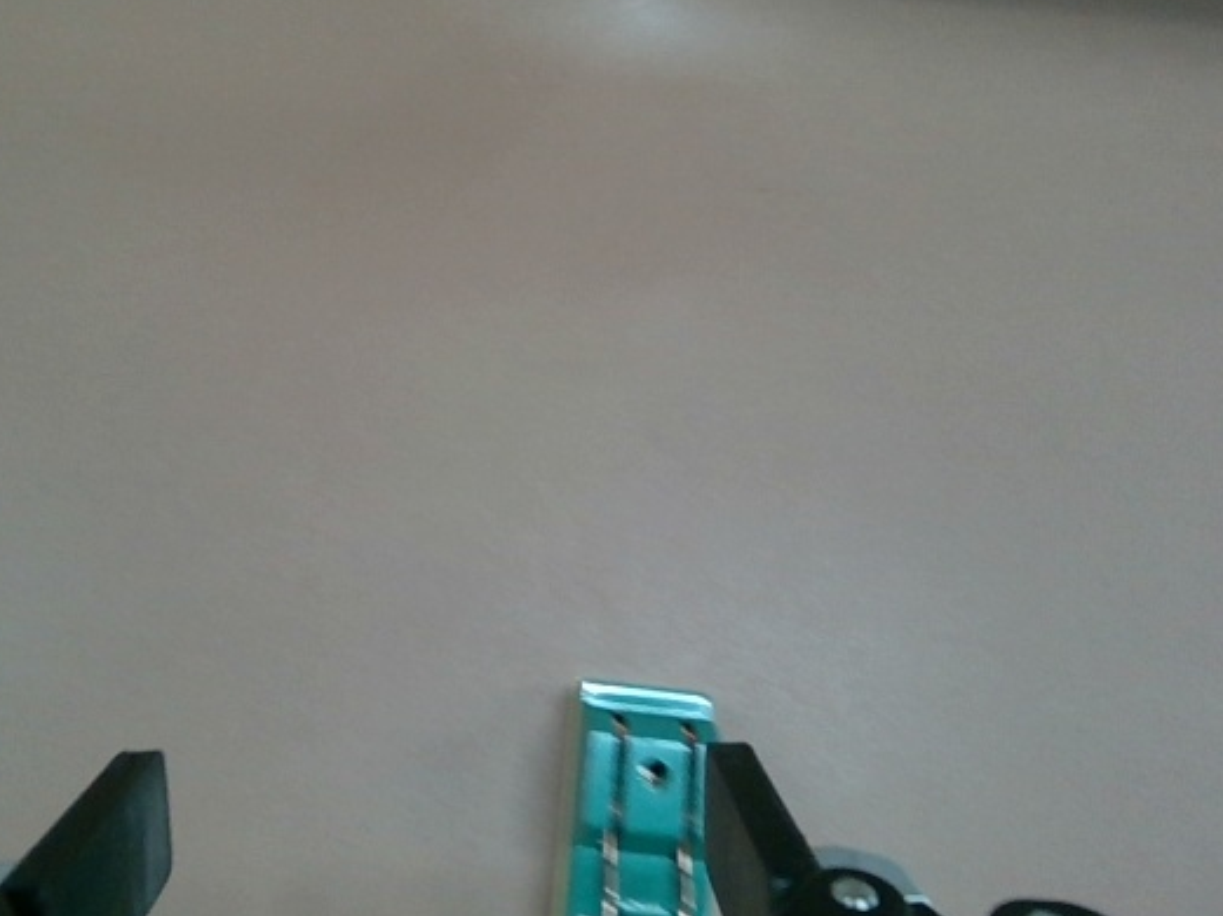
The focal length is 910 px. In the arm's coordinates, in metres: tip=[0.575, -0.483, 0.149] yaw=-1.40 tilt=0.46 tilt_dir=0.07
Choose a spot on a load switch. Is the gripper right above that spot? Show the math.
Load switch: pixel (637, 787)
Spot straight below the gripper: (448, 773)
Gap right in the picture ≈ 0.057 m
Gap up in the picture ≈ -0.006 m
Picture right, in the arm's axes = (cos(yaw), sin(yaw)) = (cos(-1.40), sin(-1.40)) = (0.170, -0.985)
Picture up, in the arm's axes = (-sin(yaw), cos(yaw)) = (0.985, 0.170)
Move = gap right × picture right + gap up × picture up = 0.057 × (0.170, -0.985) + (-0.006) × (0.985, 0.170) = (0.004, -0.057) m
Target = tip + move = (0.575, -0.483) + (0.004, -0.057) = (0.579, -0.540) m
Length of the move = √(0.004² + (-0.057)²) = 0.057 m
Lined up (within 0.02 m)? 0.057 ≥ 0.02, so no
